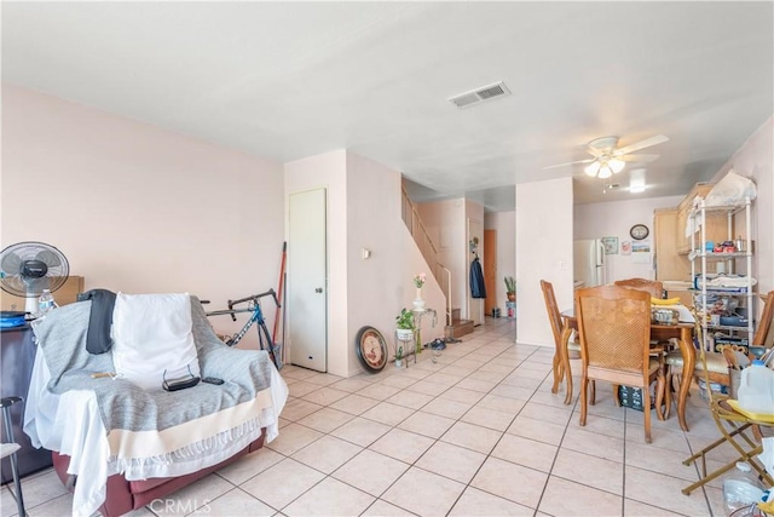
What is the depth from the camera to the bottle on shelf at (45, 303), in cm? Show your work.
Edge pixels: (35, 314), (56, 301)
Actual size across the view ≈ 15.8 cm
Apparent size = sqrt((56 - 35)^2 + (314 - 301)^2) = 25 px
Focal length ≈ 350 px
Depth = focal length * actual size / apparent size = 350 * 15.8 / 25 = 221.2 cm
